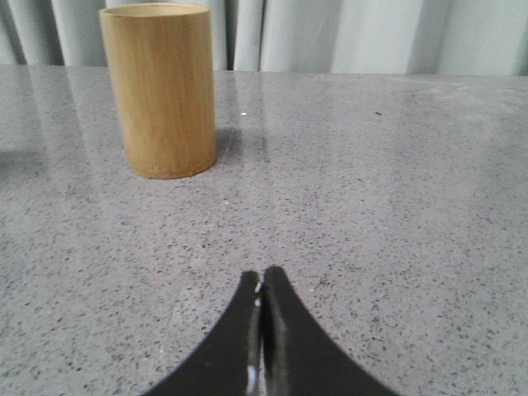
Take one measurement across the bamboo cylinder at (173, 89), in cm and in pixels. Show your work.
Actual span ~ 7.8 cm
Opposite edges: (113, 93), (213, 88)
Apparent span = sqrt((213 - 113)**2 + (93 - 88)**2) = 100 px
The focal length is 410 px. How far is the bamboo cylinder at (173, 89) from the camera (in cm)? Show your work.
Depth = focal length * actual span / apparent span = 410 * 7.8 / 100 = 32.0 cm
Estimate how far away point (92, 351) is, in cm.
19.8
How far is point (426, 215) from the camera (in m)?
0.300
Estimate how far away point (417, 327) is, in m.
0.211
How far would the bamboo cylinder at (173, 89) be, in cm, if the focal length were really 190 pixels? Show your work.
Depth = focal length * actual span / apparent span = 190 * 7.8 / 100 = 14.8 cm
